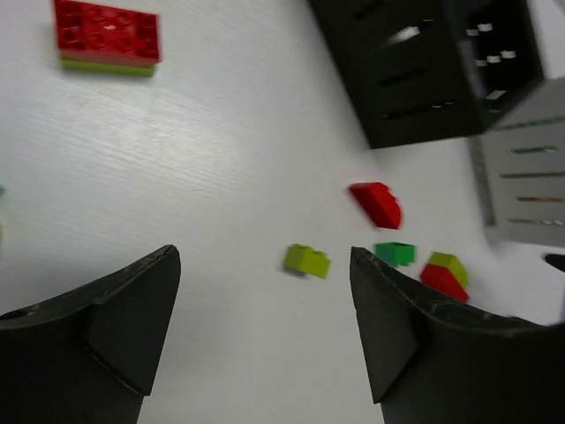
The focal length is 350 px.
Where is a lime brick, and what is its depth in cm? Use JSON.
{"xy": [306, 261], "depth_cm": 31.6}
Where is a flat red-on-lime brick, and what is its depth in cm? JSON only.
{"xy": [105, 36], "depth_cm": 22.2}
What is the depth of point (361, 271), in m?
0.127
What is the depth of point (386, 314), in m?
0.099
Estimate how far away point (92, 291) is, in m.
0.092
